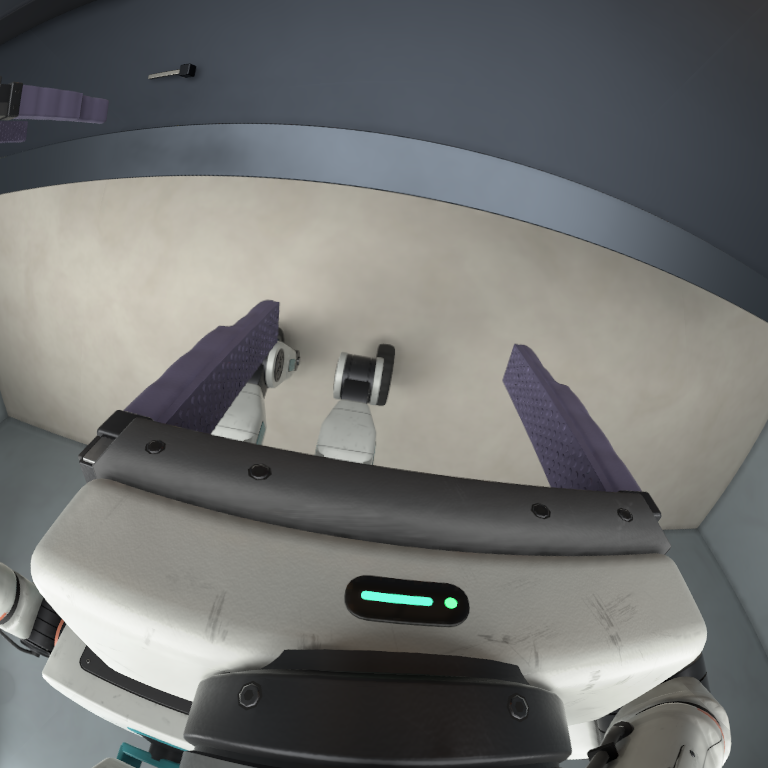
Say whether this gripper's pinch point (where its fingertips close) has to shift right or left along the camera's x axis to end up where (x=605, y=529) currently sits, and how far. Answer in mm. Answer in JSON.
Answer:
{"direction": "right", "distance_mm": 42}

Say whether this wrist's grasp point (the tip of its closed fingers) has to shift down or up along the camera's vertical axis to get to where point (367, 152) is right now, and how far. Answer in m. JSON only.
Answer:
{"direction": "up", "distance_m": 0.243}

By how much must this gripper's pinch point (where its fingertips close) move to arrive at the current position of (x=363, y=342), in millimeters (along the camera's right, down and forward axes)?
(-79, -124, 1153)

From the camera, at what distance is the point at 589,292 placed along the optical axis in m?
1.23

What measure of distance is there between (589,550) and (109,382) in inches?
76.60

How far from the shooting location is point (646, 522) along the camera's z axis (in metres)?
0.07

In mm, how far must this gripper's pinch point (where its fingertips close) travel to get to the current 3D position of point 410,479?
136

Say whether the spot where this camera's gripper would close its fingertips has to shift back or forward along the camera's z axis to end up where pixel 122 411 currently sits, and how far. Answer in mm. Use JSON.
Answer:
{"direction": "back", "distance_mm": 116}

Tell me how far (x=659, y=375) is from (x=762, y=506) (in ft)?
4.00

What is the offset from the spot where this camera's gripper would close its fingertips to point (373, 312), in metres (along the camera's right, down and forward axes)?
(-0.042, -0.222, 1.100)

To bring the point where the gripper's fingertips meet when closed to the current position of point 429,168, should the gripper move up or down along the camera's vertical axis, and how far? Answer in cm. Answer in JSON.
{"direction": "up", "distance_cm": 22.5}

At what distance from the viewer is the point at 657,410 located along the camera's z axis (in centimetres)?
144.2

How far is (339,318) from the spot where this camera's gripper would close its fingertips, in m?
1.14

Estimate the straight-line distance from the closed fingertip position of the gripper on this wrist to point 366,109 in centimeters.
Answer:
37.9

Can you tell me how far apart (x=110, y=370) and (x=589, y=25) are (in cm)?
196.5

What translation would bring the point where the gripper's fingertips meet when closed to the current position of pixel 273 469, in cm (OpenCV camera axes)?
(-2.8, 4.0, -13.4)

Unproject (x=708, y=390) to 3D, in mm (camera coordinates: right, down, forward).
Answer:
(1545, 31, 1381)

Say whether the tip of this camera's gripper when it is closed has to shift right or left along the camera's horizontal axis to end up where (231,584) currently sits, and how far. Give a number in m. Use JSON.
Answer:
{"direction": "left", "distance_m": 0.028}

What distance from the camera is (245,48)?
35.5cm

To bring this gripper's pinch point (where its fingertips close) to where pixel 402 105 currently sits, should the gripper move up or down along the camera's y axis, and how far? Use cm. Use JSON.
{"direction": "up", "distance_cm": 32.8}
